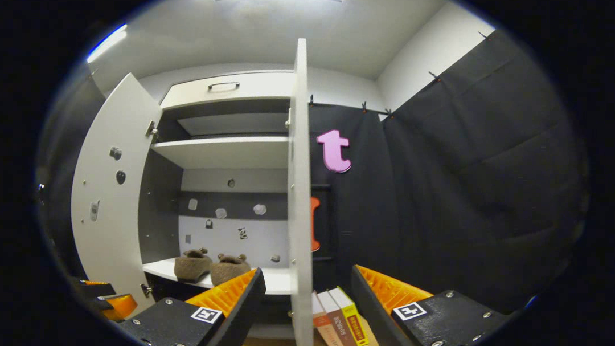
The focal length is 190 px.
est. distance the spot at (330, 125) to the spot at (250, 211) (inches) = 30.5
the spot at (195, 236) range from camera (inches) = 24.3
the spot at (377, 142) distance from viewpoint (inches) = 42.5
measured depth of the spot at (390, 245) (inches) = 33.2
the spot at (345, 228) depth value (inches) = 34.4
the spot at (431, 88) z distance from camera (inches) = 30.8
